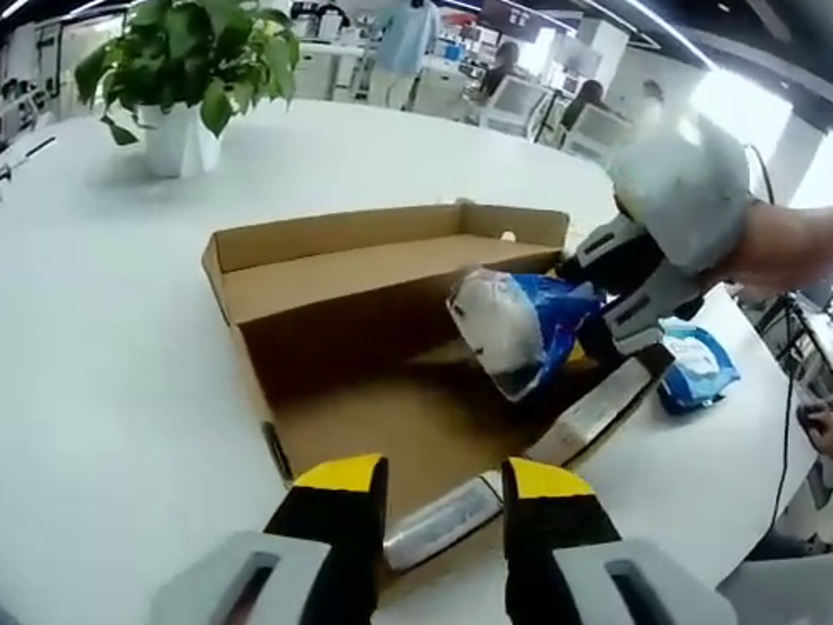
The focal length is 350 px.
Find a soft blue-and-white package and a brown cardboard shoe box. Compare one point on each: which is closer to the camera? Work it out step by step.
Soft blue-and-white package: at (517, 320), depth ~ 21.1 cm
Brown cardboard shoe box: at (360, 367), depth ~ 26.0 cm
Compare the depths: 21.1 < 26.0
Closer: soft blue-and-white package
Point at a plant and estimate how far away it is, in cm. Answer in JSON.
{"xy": [217, 54], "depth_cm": 29.7}
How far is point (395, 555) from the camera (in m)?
0.15
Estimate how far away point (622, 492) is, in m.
0.24
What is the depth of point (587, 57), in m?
2.76
